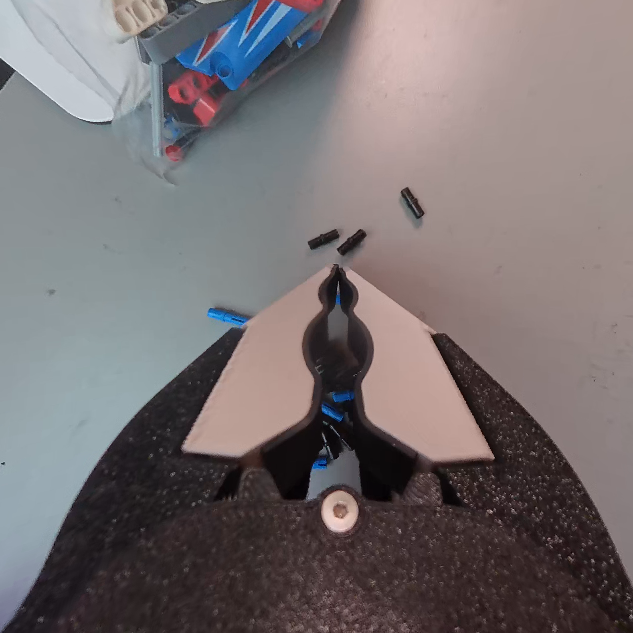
[request] I need to know which is nearer the camera, pixel <461, 352> or the table @ <537, 127>.
[reply] Pixel <461, 352>
[request] Which of pixel <35, 548> or pixel <617, 197> is the shorter distance from the camera?
[reply] Pixel <617, 197>
[request] Any idea how far pixel <35, 548> is from the table @ <537, 127>? Write numbers in words.
[reply] Thirty-three centimetres
[request] Less than 10 centimetres from the camera: is that where pixel <442, 140> is?
[reply] No
[request] How much distance separates the camera from pixel <365, 12>? Write numbers in words.
[reply] Sixteen centimetres
[request] I'm checking: pixel <382, 233> further than 7 centimetres from the camera?
[reply] Yes
